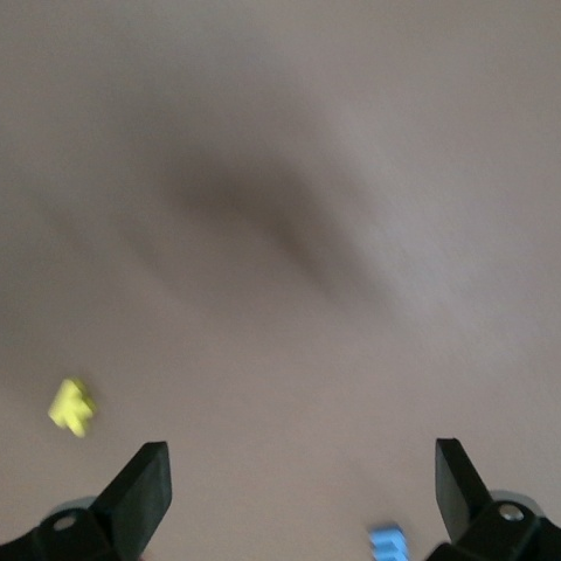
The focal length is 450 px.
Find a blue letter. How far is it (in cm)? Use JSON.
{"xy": [388, 544], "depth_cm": 33.5}
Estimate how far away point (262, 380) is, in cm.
31.3
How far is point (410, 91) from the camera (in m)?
0.276
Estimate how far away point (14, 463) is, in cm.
32.5
